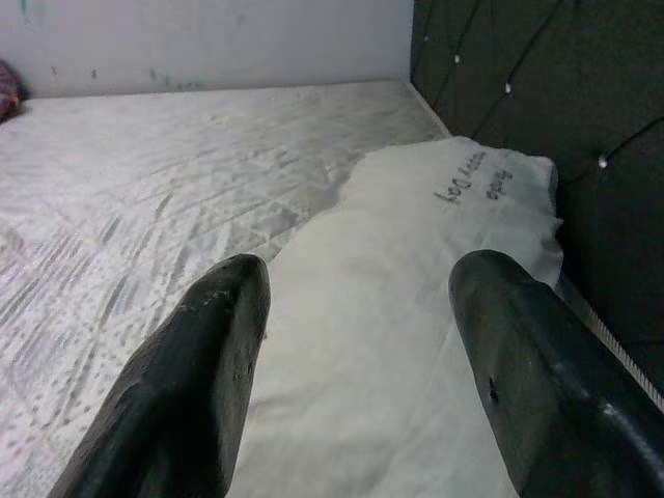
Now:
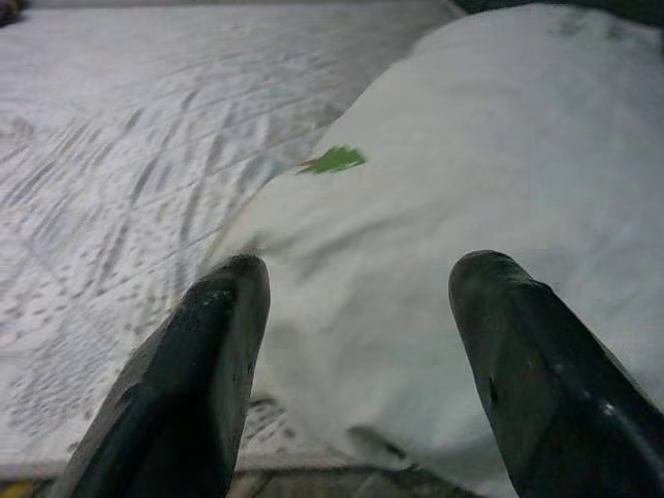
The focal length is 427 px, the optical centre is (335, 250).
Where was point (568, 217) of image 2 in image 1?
[394, 410]
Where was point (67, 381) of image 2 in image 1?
out of view
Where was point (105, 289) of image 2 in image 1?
[70, 419]
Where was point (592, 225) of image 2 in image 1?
[410, 419]
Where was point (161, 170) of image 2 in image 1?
[130, 288]
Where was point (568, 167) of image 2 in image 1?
[405, 361]
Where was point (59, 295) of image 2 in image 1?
[30, 425]
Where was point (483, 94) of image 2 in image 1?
[363, 277]
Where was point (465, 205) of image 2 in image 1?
[326, 393]
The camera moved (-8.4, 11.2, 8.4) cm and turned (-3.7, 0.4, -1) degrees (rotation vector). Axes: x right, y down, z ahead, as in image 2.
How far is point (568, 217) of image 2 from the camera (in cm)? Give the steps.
Same point in image 1: (394, 410)
Lens distortion: small
Corrected for the turn = (394, 410) rotated by (3.7, -0.4, 1) degrees = (387, 380)
Shift in x = 387 − 568 = -181 px
Pixels from centre = 387 − 335 = 52 px
Depth = (focal length × move right − pixels from centre × move ahead) / shift = (427 × (-8.4) − 52 × 8.4) / (-181) = (-3586.8 − 436.8) / (-181) = -4023.6 / (-181) = 22.2 cm
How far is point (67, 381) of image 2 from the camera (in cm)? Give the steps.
Same point in image 1: out of view, so can't triangulate
Estimated depth ≈ 31.6 cm
